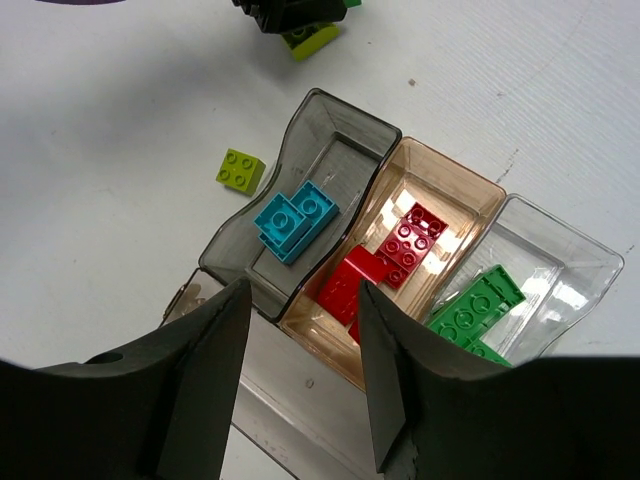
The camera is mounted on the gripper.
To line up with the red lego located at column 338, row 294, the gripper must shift right.
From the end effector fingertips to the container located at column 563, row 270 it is 9.5 inches.
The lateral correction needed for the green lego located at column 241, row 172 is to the left.
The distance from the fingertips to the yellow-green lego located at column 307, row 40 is 10.9 inches.
